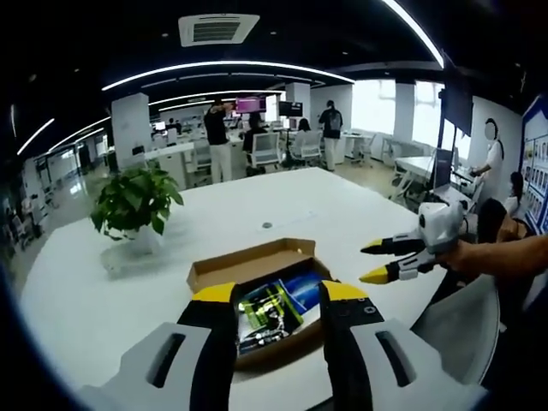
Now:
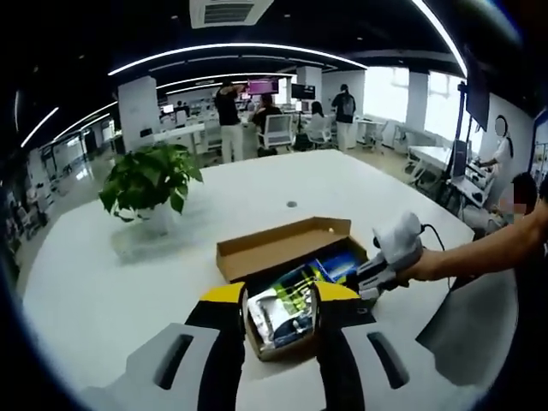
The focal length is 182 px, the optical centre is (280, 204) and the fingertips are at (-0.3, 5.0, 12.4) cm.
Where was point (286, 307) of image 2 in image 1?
[251, 322]
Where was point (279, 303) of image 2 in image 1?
[245, 317]
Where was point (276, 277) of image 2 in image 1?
[243, 295]
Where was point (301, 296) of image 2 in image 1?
[265, 312]
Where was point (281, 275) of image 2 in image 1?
[247, 293]
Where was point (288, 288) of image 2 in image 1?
[254, 304]
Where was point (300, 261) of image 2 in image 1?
[265, 280]
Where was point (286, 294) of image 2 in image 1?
[252, 310]
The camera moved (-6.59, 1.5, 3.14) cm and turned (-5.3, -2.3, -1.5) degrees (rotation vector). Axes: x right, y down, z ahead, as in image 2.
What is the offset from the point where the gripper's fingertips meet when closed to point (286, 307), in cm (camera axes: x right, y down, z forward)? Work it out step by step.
In image 1: (251, 322)
Lens distortion: too large to triangulate
Depth ~ 29.8 cm
Right of the camera ~ 1.1 cm
Down from the camera ~ 19.3 cm
From the fingertips = (right, down, depth) - fingertips = (1.1, 19.3, 29.8) - (-0.3, 5.0, 12.4) = (1.4, 14.3, 17.4) cm
Between the fingers? no
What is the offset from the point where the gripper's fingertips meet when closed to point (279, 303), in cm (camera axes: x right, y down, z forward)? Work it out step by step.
In image 1: (245, 317)
Lens distortion: too large to triangulate
Depth ~ 30.8 cm
Right of the camera ~ -0.2 cm
Down from the camera ~ 18.9 cm
From the fingertips = (right, down, depth) - fingertips = (-0.2, 18.9, 30.8) - (-0.3, 5.0, 12.4) = (0.1, 13.9, 18.4) cm
Between the fingers? no
